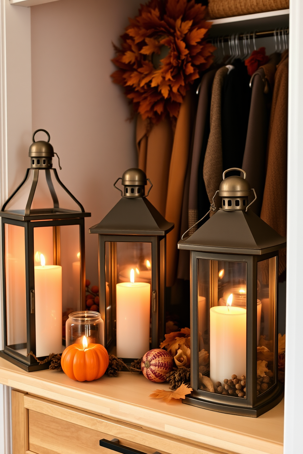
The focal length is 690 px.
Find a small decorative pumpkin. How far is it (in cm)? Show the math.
Position in the image: (85, 361)
Endpoints: (61, 363), (109, 359)
Size in the image = √((109 − 61)² + (363 − 359)²) = 48 px
Physical size ≈ 9.1 cm
Distance = focal length × physical size / size in the image = 690 × 9.1 / 48 = 130.8 cm
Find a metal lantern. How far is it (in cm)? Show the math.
Position in the image: (234, 307)
Endpoints: (232, 169), (234, 414)
Size in the image = √((234 − 232)² + (414 − 169)²) = 245 px
Physical size ≈ 42.3 cm
Distance = focal length × physical size / size in the image = 690 × 42.3 / 245 = 119.1 cm
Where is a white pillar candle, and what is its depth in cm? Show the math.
Position in the image: (48, 308)
Endpoints: (41, 254), (48, 354)
Size in the image = √((48 − 41)² + (354 − 254)²) = 100 px
Physical size ≈ 20.2 cm
Distance = focal length × physical size / size in the image = 690 × 20.2 / 100 = 139.4 cm
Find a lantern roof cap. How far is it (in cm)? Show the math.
Position in the image: (234, 235)
Endpoints: (179, 241), (283, 236)
Size in the image = √((283 − 179)² + (241 − 236)²) = 104 px
Physical size ≈ 17.8 cm
Distance = focal length × physical size / size in the image = 690 × 17.8 / 104 = 118.1 cm
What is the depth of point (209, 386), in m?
1.207
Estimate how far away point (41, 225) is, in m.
1.365
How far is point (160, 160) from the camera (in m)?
1.734
